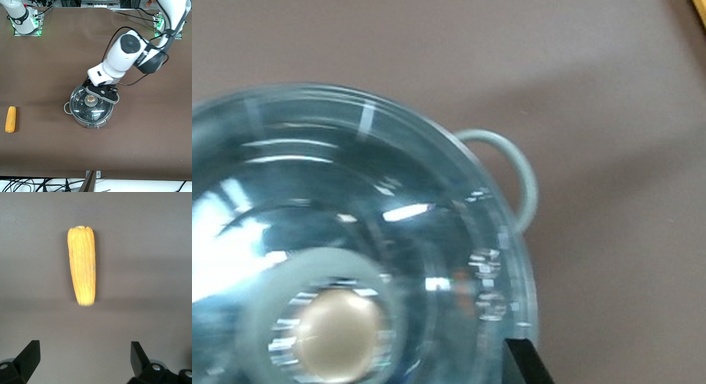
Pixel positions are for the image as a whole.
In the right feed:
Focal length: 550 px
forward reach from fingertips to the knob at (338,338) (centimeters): 4.1
